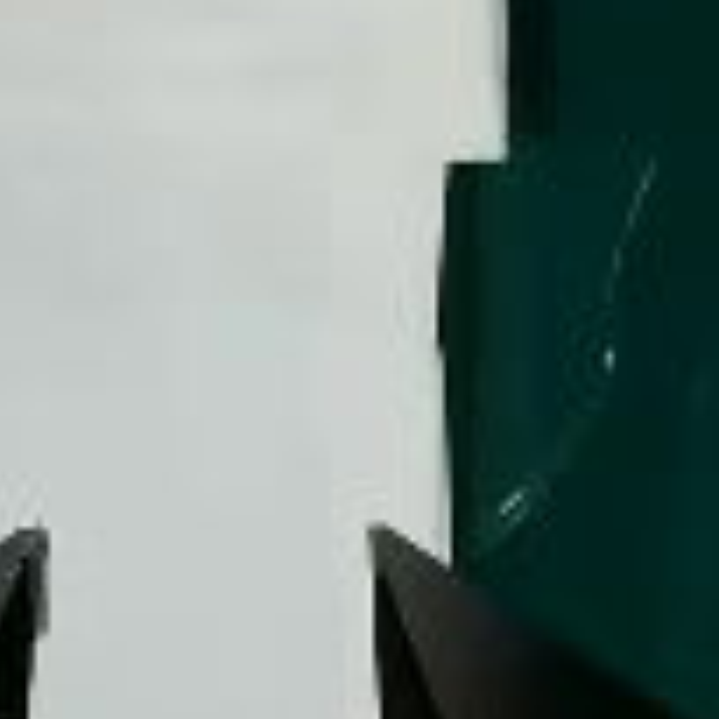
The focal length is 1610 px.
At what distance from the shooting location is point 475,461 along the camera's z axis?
314mm

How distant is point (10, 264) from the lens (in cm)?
31.2

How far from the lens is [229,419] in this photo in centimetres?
31.8

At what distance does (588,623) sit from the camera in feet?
1.057

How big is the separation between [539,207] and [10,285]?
10.3 centimetres

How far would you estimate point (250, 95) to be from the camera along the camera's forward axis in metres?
0.294

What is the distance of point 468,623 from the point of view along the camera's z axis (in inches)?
5.79

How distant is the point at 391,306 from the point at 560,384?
34 millimetres

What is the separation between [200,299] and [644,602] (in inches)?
4.01

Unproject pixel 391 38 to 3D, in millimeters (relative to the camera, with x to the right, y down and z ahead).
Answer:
(5, -57, 287)

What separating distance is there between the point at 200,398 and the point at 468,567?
0.202ft

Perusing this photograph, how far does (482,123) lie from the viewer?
291 mm

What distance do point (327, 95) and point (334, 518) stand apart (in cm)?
8.4

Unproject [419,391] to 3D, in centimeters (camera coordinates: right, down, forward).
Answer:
(1.1, 0.6, 31.0)

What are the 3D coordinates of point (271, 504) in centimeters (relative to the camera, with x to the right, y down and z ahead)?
(-1.8, 2.9, 32.3)

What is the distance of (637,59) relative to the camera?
0.284 m

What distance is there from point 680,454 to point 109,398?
0.356 ft

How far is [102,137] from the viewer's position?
0.301 metres
